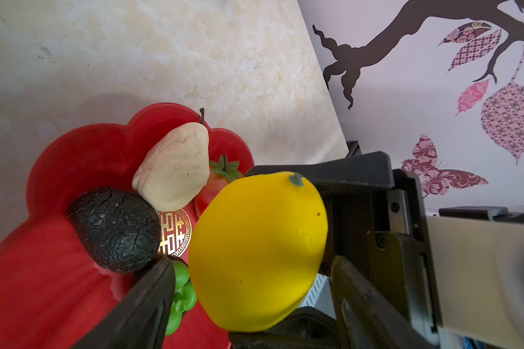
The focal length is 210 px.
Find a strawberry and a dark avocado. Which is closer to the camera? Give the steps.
Strawberry: at (223, 170), depth ≈ 25.2 cm
Dark avocado: at (113, 219), depth ≈ 16.9 cm
Comparison: 16.9 < 25.2
Answer: dark avocado
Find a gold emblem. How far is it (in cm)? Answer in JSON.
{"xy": [176, 228], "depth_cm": 25.3}
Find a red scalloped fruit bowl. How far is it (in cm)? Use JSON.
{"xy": [44, 295], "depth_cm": 15.4}
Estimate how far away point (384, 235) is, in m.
0.12
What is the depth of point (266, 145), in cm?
38.9
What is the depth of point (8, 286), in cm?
13.5
